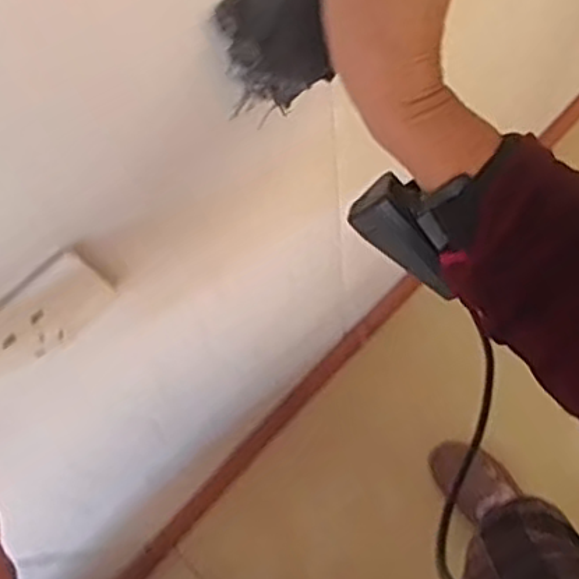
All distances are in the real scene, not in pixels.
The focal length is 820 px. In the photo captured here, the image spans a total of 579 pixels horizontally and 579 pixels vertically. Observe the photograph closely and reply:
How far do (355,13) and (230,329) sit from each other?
1.467ft

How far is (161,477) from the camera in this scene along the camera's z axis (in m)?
0.984

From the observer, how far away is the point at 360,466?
2243mm

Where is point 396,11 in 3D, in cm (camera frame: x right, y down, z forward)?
(4.6, -11.9, 33.5)

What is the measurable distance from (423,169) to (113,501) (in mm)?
643

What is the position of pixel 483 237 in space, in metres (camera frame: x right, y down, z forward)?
(0.087, -0.023, 0.356)

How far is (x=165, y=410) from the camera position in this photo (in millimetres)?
801

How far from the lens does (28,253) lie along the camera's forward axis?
0.408 m

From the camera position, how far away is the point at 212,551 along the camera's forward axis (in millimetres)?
2184

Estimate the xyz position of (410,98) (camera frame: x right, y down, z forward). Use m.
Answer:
(0.055, -0.086, 0.355)

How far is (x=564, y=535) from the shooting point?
777 mm

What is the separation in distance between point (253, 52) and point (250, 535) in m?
1.978

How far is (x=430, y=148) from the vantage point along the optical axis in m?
0.362

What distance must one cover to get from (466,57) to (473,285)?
0.734 m

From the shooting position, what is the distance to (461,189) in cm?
36.6

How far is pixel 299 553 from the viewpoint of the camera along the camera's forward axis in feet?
7.295
